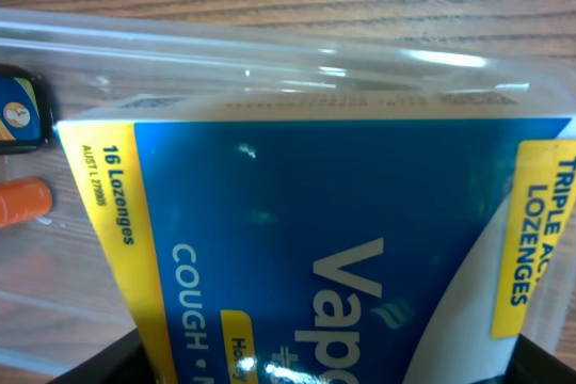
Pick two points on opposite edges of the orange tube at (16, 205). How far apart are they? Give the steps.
Physical size ≈ 2.7 cm
Edge pixels: (11, 180), (20, 221)
Size in pixels = √((20 - 11)² + (221 - 180)²) = 42 px
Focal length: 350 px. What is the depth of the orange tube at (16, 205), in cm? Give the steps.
Depth = focal length · physical size / size in pixels = 350 · 2.7 / 42 = 22.5 cm
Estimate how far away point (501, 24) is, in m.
0.175
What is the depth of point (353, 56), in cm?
18.9
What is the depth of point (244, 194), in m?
0.054
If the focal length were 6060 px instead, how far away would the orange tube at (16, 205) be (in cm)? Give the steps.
Depth = focal length · physical size / size in pixels = 6060 · 2.7 / 42 = 389.6 cm
